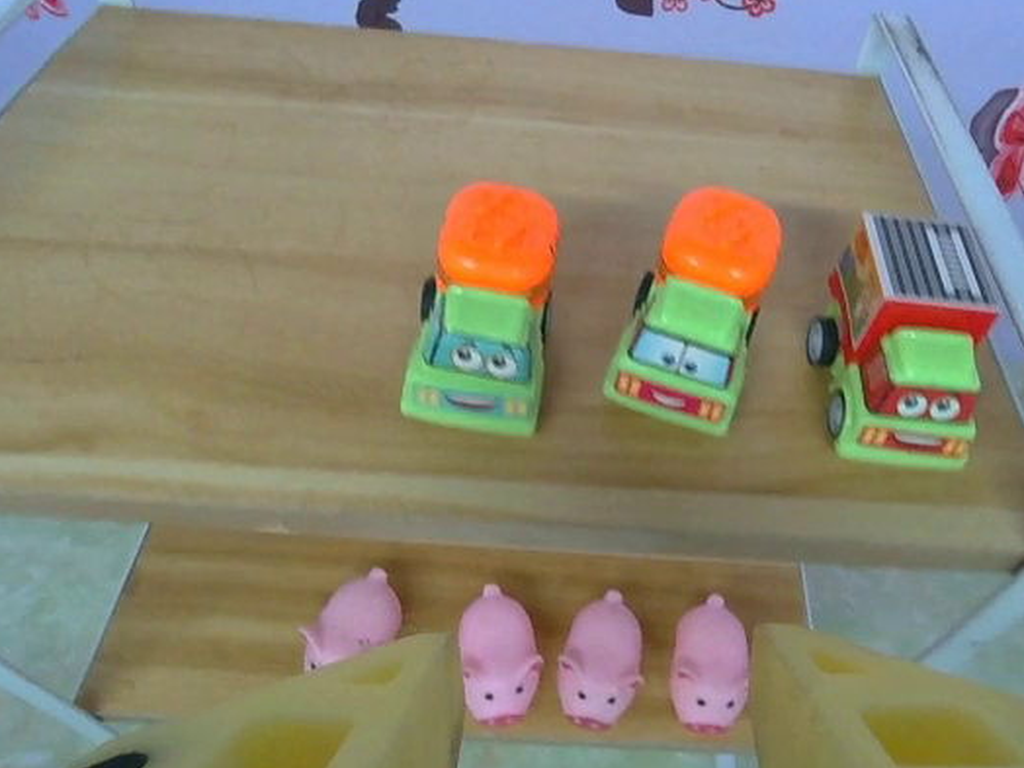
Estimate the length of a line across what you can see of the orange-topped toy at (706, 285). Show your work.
True size ≈ 5.4 cm
Edge pixels: (662, 419), (737, 193)
Size in the image = √((737 - 662)² + (419 - 193)²) = 238 px
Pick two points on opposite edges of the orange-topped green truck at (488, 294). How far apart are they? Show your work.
True size ≈ 5.5 cm
Edge pixels: (466, 429), (507, 184)
Size in the image = √((507 - 466)² + (429 - 184)²) = 248 px
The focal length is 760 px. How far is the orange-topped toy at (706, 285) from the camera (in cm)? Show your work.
Distance from the camera = focal length · true size / size in the image = 760 · 5.4 / 238 = 17.2 cm
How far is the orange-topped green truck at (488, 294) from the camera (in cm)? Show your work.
Distance from the camera = focal length · true size / size in the image = 760 · 5.5 / 248 = 16.9 cm
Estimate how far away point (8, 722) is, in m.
0.420
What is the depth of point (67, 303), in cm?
18.5
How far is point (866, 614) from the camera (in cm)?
50.6
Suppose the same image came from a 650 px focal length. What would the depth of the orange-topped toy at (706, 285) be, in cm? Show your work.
Distance from the camera = focal length · true size / size in the image = 650 · 5.4 / 238 = 14.7 cm
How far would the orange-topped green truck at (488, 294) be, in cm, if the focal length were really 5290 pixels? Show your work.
Distance from the camera = focal length · true size / size in the image = 5290 · 5.5 / 248 = 117.3 cm
